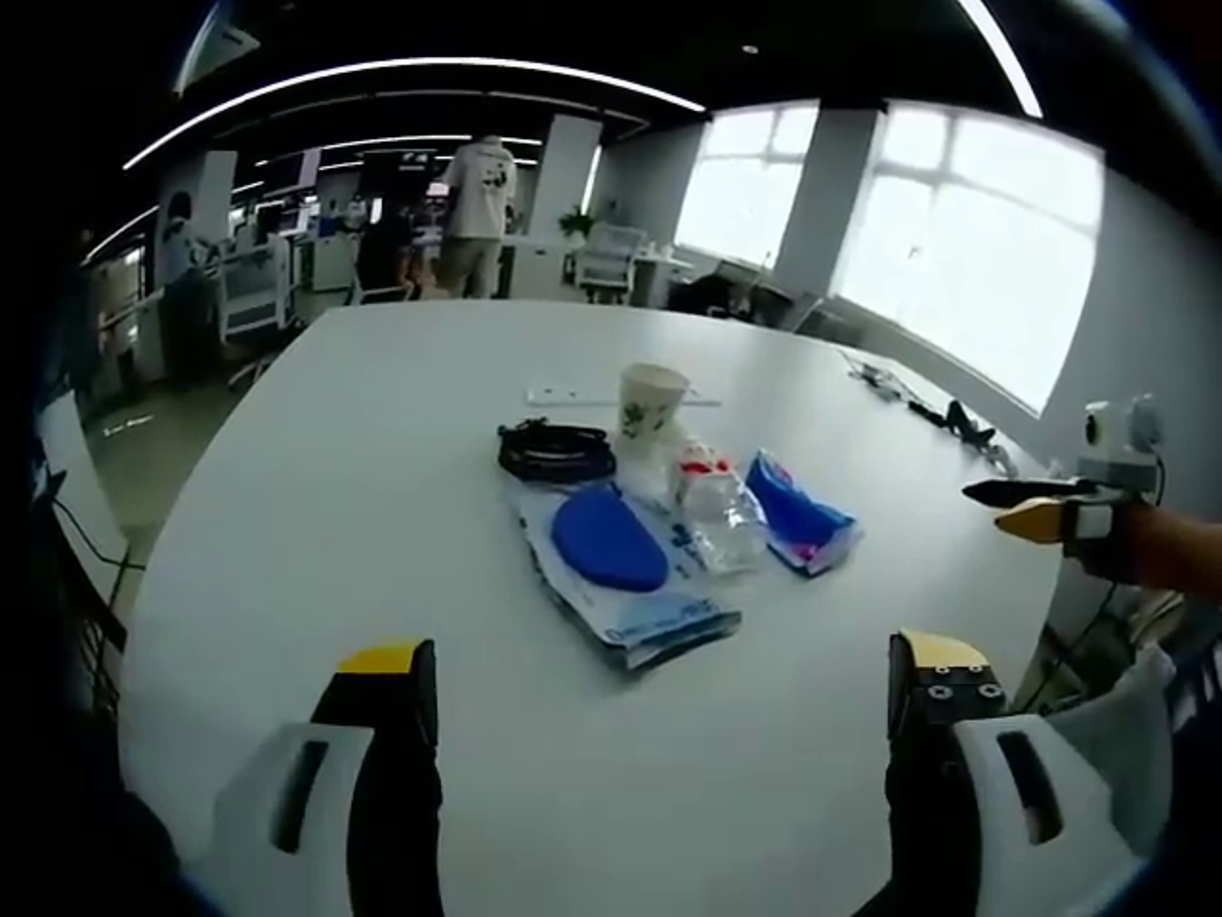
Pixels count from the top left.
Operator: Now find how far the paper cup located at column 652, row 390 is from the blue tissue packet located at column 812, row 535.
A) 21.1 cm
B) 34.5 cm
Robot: A
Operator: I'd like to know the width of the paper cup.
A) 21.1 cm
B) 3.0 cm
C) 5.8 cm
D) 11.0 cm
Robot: C
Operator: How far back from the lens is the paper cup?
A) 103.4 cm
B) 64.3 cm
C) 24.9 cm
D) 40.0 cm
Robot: D
